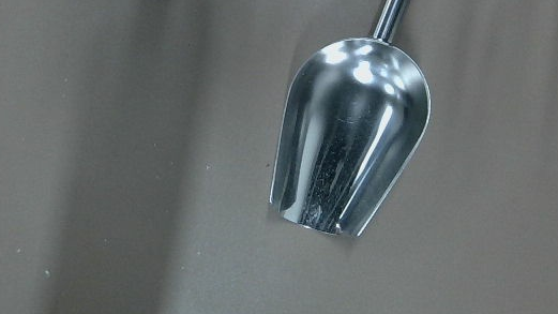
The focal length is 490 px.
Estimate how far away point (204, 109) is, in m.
0.377
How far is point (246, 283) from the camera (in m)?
0.373
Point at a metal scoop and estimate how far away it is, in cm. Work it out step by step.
Location: (357, 110)
Opposite edges: (330, 45), (430, 106)
Size in the image = sqrt((430 - 330)**2 + (106 - 45)**2) = 117 px
Physical size ~ 8.0 cm
Depth = focal length * physical size / size in the image = 490 * 8.0 / 117 = 33.5 cm
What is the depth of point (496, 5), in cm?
38.4
